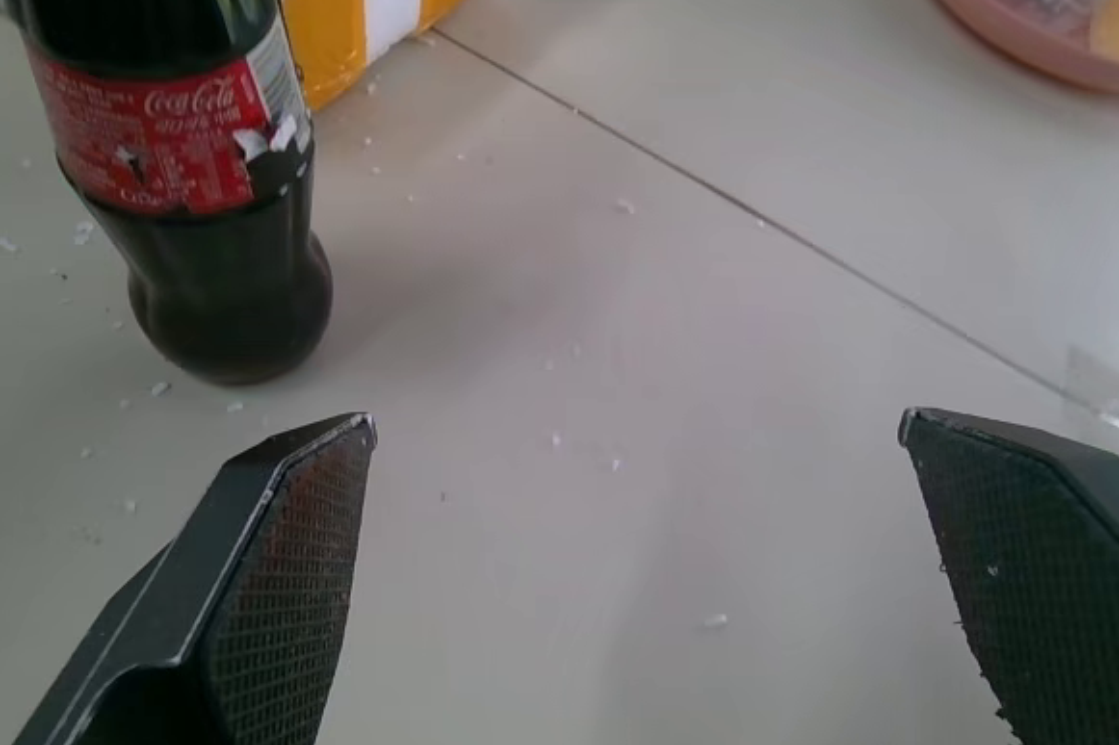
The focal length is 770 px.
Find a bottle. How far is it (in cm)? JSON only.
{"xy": [156, 33], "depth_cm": 13.7}
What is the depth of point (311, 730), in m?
0.07
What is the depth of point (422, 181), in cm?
29.2
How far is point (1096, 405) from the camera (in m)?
0.32
